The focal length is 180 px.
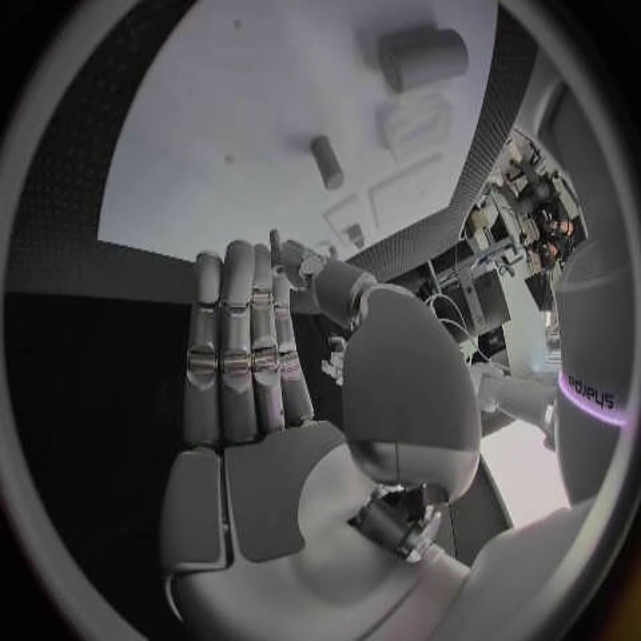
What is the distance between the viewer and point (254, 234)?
0.21 meters

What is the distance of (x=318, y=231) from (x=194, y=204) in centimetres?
17.4

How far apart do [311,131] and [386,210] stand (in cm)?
18.0

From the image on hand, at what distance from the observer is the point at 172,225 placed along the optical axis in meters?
0.14

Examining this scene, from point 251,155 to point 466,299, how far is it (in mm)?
1308

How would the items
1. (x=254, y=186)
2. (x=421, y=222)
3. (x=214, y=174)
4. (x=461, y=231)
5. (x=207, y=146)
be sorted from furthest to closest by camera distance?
(x=461, y=231), (x=421, y=222), (x=254, y=186), (x=214, y=174), (x=207, y=146)

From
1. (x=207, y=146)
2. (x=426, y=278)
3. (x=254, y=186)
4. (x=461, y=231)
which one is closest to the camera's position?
(x=207, y=146)

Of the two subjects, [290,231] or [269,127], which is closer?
[269,127]

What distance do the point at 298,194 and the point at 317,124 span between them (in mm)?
72

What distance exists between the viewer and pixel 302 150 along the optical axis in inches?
5.12

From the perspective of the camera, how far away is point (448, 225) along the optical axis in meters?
0.38

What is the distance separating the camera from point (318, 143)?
0.387ft

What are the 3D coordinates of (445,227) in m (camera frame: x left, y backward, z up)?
(-0.351, -0.385, 0.199)

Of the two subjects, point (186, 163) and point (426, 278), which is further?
point (426, 278)

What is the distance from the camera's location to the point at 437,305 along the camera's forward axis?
1.05 metres

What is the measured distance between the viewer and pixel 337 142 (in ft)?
0.44

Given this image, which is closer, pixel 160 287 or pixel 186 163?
pixel 186 163

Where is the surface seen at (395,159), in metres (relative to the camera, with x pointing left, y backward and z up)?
(-0.093, -0.163, 0.149)

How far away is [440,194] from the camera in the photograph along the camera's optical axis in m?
0.24

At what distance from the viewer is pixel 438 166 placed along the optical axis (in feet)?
0.58

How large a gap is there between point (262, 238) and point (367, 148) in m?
0.16

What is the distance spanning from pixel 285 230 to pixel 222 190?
0.10 metres

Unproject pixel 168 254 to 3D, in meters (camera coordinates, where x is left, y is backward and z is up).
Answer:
(0.177, -0.166, 0.063)
